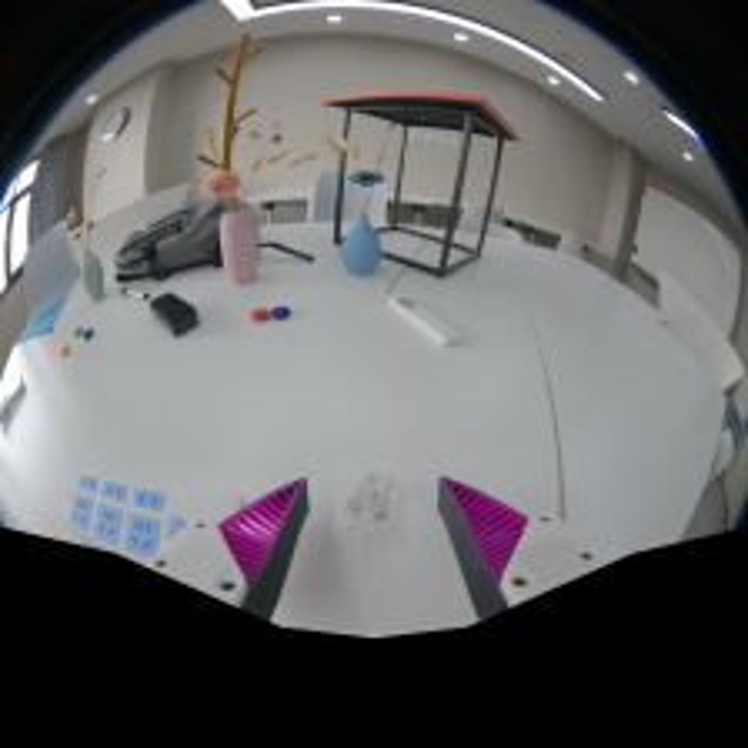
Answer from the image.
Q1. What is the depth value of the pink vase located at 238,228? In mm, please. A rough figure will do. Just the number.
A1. 476

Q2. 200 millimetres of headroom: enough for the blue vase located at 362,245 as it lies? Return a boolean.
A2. True

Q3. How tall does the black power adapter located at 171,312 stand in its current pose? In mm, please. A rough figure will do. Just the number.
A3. 35

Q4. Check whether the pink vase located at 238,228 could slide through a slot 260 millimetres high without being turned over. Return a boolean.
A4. True

